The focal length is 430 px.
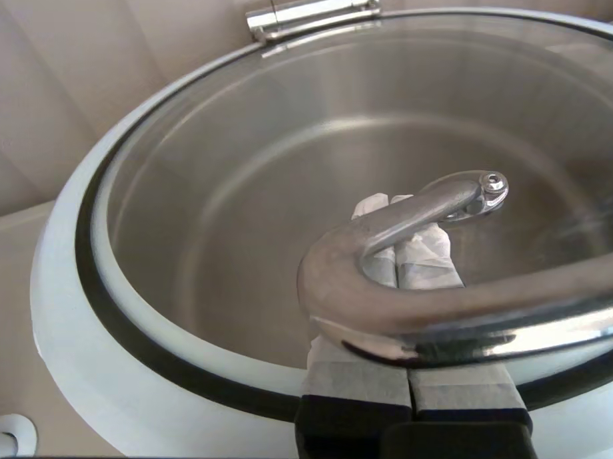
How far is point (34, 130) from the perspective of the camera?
1.364 feet

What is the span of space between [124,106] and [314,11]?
0.640 feet

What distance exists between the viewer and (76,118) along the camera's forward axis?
0.42 meters

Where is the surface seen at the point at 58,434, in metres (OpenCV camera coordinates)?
(-0.168, 0.140, 0.310)

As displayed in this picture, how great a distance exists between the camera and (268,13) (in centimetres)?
36.5

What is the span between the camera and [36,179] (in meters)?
0.45

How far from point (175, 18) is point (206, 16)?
0.03 meters

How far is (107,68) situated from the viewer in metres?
0.39

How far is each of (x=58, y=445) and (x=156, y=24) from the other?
1.071ft

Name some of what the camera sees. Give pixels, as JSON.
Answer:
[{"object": "wire loop handle", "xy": [392, 308]}]

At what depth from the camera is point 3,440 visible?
309 mm

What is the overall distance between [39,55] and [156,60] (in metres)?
0.09

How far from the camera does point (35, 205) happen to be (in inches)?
18.52

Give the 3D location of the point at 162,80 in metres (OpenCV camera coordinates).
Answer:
(-0.129, -0.135, 0.408)

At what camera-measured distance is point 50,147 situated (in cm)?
43.1
